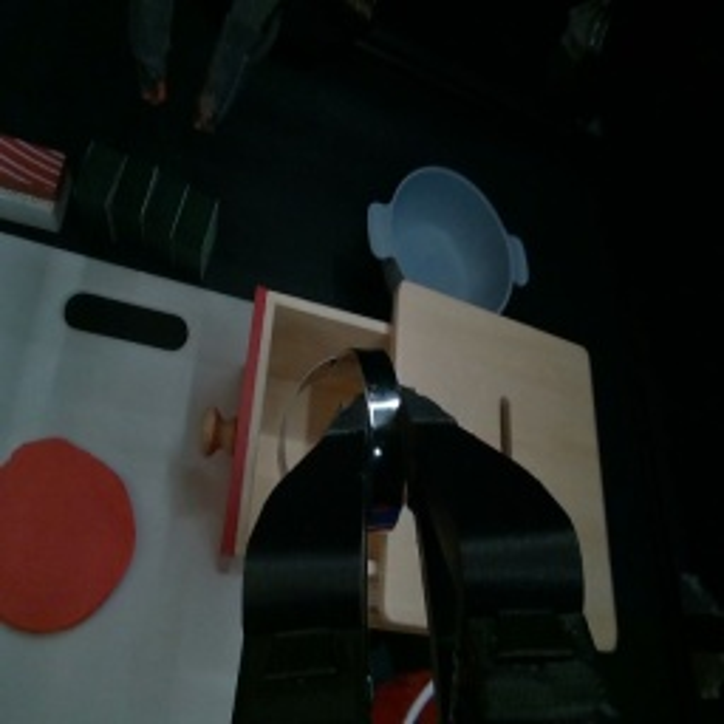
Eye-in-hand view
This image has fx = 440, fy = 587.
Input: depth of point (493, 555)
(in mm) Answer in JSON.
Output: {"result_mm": 71}
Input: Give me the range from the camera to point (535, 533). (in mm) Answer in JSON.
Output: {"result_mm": 73}
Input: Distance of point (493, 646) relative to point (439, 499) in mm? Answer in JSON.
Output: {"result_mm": 22}
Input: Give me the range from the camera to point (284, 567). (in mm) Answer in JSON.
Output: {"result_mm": 71}
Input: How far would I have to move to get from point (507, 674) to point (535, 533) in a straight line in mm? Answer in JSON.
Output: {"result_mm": 17}
